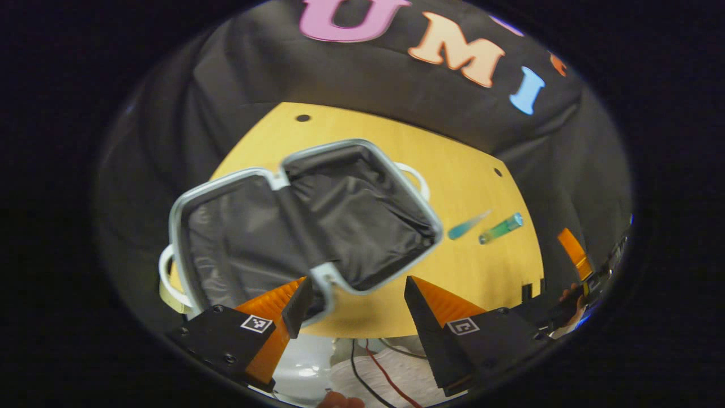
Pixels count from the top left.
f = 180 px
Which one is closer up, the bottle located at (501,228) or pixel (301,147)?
bottle located at (501,228)
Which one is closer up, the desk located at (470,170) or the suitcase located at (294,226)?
suitcase
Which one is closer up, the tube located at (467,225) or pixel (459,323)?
pixel (459,323)
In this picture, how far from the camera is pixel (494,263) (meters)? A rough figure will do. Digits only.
0.35
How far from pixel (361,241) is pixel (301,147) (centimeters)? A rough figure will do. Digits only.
31
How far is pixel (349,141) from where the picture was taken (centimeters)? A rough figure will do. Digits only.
38
